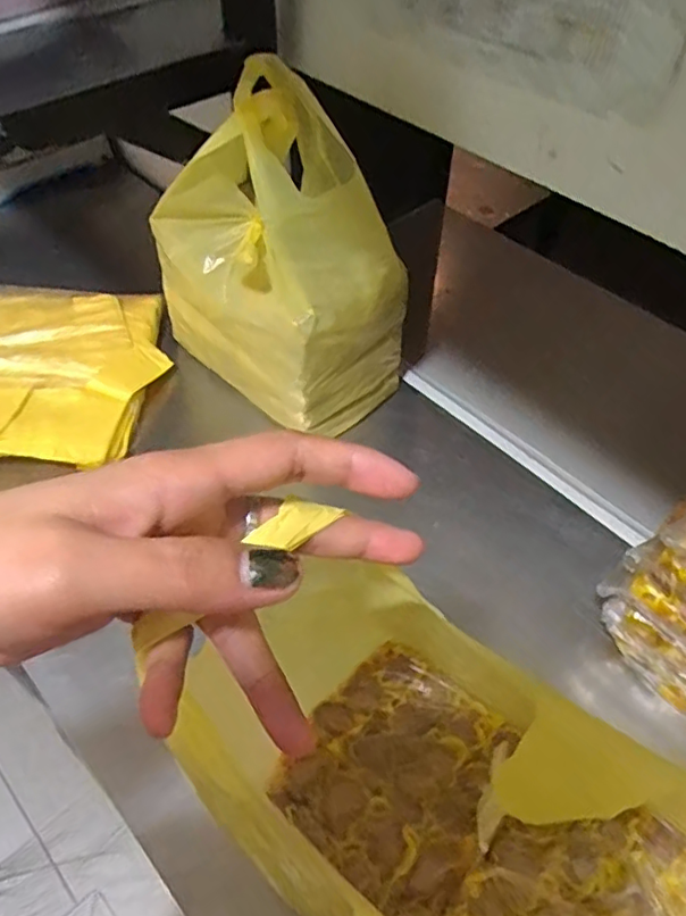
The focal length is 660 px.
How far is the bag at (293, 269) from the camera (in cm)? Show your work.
Edges: (244, 65), (392, 395)
Real size ≈ 34.6 cm
Size in the image = √((392 − 244)² + (395 − 65)²) = 362 px
Distance from the camera = focal length × real size ÷ size in the image = 660 × 34.6 ÷ 362 = 63.1 cm
